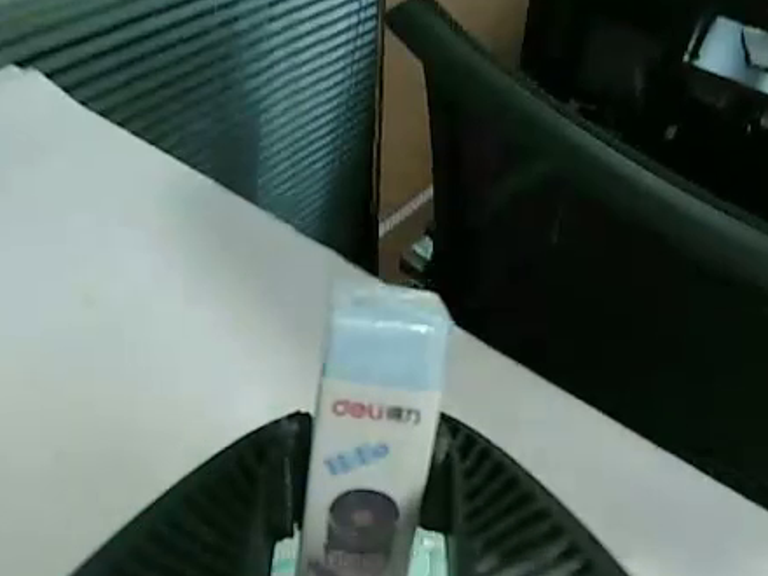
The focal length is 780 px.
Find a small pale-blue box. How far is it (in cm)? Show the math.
Location: (376, 384)
Edge pixels: (307, 484), (419, 502)
Span in pixels = √((419 − 307)² + (502 − 484)²) = 113 px
Actual span ≈ 1.8 cm
Depth = focal length × actual span / span in pixels = 780 × 1.8 / 113 = 12.4 cm
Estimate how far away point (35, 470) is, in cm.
48.4
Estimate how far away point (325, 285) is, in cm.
63.5
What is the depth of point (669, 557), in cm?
50.8
